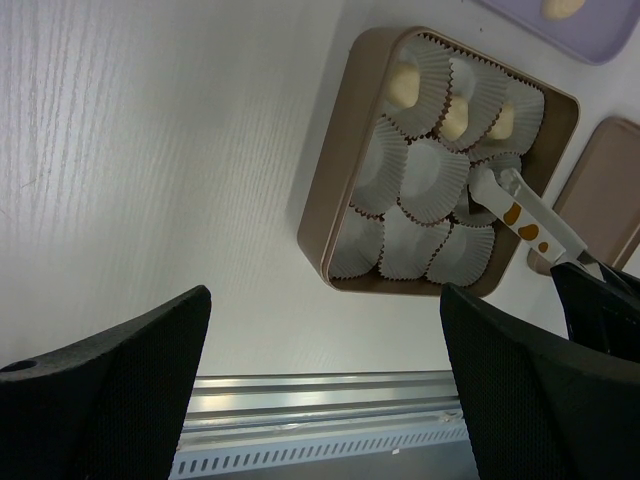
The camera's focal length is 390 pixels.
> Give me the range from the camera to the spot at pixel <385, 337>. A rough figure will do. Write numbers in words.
Forty-two centimetres
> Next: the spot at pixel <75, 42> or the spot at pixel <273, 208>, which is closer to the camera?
The spot at pixel <75, 42>
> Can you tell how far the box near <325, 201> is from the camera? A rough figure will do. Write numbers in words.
Twenty-nine centimetres
